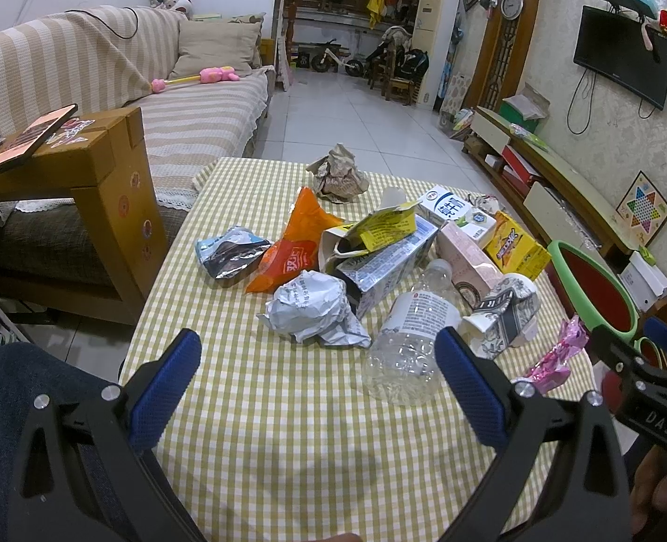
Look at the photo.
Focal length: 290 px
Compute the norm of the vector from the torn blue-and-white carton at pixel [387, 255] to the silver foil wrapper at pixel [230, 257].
about 14.8 centimetres
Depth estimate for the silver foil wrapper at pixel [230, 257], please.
about 25.9 centimetres
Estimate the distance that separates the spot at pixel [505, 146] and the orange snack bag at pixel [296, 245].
about 183.3 centimetres
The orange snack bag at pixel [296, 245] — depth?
about 23.3 centimetres
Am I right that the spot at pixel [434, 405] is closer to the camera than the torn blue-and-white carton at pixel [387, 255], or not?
yes
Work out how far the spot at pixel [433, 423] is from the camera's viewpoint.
about 20.9 centimetres
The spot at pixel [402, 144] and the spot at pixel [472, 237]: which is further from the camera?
the spot at pixel [402, 144]
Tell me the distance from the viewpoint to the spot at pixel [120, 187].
about 22.7 centimetres
